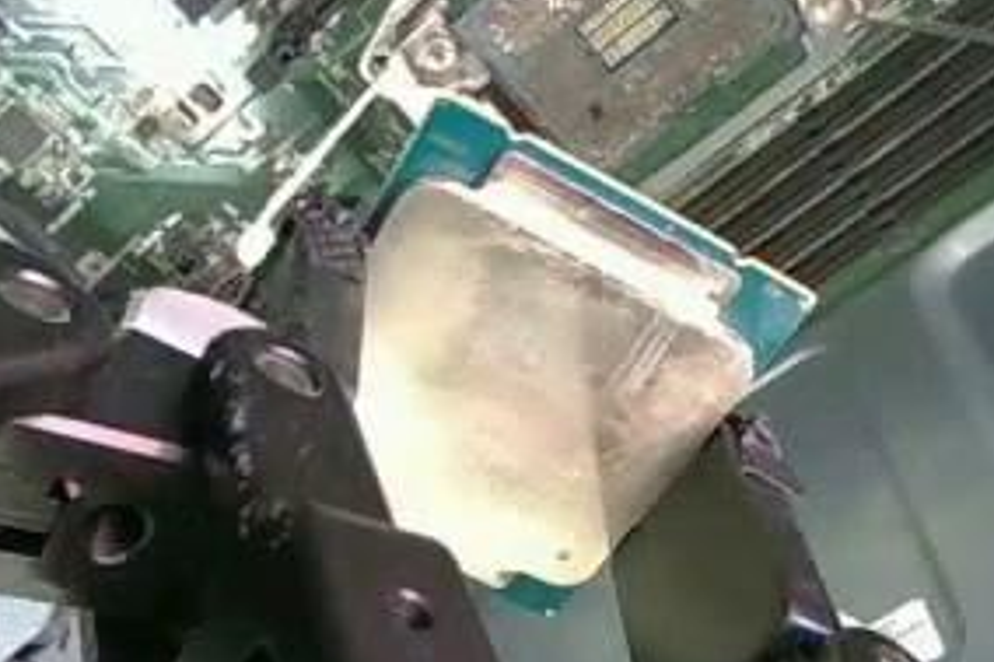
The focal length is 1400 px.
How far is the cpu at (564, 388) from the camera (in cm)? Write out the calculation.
True span ≈ 4.0 cm
Edges: (366, 278), (687, 457)
Span in the image = √((687 − 366)² + (457 − 278)²) = 368 px
Depth = focal length × true span / span in the image = 1400 × 4.0 / 368 = 15.2 cm
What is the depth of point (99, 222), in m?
0.334
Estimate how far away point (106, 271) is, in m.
0.341
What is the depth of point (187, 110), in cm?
31.6
